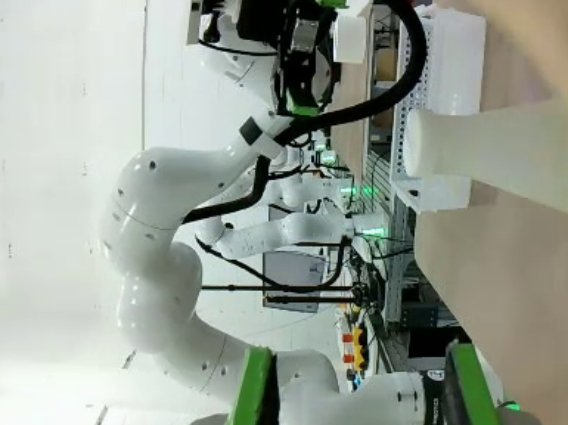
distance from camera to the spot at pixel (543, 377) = 19 in.
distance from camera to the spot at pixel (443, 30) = 25 in.
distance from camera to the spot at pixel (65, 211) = 162 in.
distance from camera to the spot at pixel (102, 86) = 153 in.
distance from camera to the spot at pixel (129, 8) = 148 in.
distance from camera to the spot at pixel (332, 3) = 15 in.
